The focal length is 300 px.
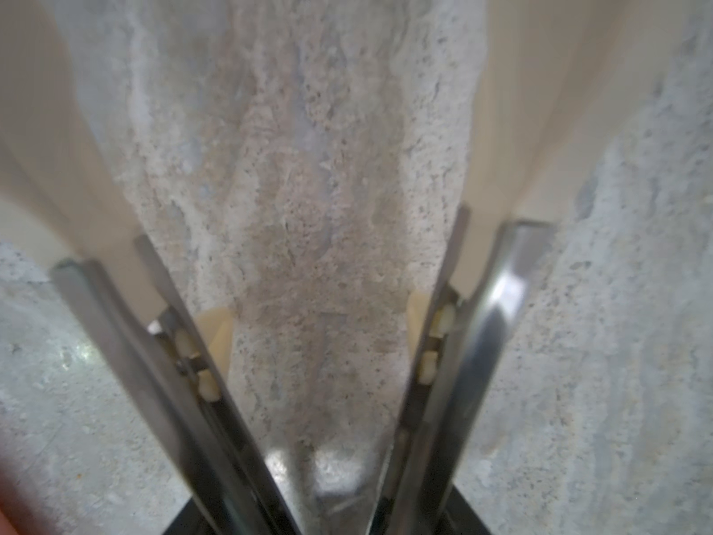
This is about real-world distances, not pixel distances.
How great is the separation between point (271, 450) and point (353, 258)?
64mm

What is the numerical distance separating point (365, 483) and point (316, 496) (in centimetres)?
1.7

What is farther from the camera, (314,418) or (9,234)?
(314,418)

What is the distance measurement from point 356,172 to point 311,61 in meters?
0.028

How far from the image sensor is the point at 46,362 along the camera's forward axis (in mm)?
82

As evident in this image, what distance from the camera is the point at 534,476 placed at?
102 mm

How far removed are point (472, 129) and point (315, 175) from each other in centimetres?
4.3

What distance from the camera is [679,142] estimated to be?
9.2 cm

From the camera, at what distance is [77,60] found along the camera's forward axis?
0.075 m

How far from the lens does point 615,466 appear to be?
0.103 meters

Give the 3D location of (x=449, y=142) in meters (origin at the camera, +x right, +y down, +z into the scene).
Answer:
(0.024, -0.031, 0.086)

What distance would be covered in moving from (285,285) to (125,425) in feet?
0.227

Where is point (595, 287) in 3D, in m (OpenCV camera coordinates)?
(0.068, 0.006, 0.095)

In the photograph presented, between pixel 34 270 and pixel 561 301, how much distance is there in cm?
15.5

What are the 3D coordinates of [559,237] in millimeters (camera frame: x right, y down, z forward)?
(56, -7, 92)

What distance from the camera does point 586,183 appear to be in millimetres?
91

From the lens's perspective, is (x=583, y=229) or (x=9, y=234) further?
(x=583, y=229)

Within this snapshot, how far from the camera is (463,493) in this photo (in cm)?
10.1

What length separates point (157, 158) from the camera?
0.079 metres

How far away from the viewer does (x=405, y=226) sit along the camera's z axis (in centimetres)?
8.8
